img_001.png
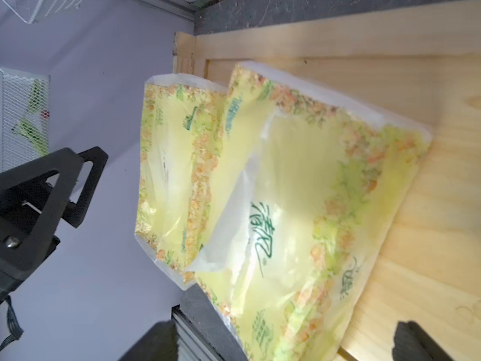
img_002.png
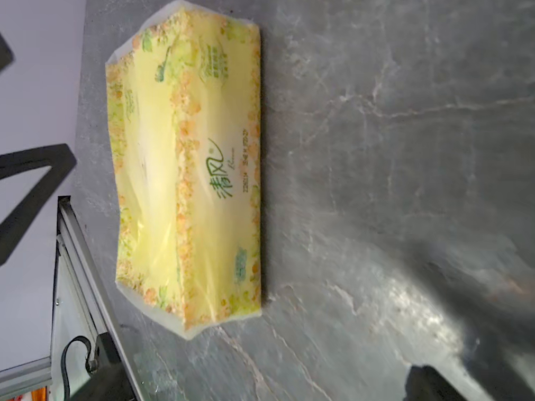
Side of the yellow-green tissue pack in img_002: left.
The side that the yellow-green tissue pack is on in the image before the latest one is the right.
